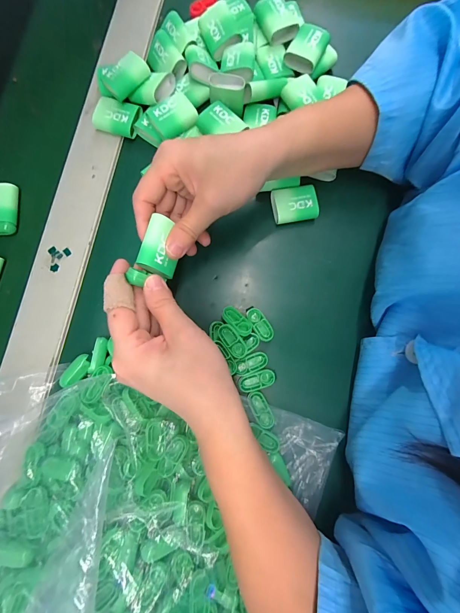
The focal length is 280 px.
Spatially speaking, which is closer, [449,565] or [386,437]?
[449,565]

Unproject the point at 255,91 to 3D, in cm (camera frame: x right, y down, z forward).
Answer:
(2.5, -21.6, 28.5)

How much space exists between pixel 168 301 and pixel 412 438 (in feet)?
0.646

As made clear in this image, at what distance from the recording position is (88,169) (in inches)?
11.88

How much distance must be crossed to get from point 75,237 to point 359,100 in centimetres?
28.2

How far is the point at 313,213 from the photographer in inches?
11.25

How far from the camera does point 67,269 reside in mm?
283

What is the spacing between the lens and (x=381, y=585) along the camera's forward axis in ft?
0.530

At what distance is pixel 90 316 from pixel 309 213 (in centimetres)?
24.0

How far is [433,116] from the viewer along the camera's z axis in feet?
0.758

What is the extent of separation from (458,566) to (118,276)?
0.814 ft

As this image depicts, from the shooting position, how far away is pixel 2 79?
0.588m

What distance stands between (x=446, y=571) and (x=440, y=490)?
5.1 centimetres

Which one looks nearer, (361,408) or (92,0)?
(361,408)

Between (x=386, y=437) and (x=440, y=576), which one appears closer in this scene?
(x=440, y=576)

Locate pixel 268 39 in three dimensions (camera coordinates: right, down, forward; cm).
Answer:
(4.1, -28.6, 30.5)

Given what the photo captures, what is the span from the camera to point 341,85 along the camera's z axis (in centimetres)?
30.3

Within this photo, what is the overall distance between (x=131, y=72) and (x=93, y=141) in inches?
3.03

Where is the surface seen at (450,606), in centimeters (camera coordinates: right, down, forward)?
(9.9, 13.5, 12.8)

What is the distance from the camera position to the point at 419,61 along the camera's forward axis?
0.735 ft

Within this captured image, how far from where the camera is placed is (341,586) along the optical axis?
0.181 meters

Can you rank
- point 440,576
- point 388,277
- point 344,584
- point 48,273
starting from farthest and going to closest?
point 48,273, point 388,277, point 344,584, point 440,576

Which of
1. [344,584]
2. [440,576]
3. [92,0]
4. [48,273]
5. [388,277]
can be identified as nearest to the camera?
[440,576]
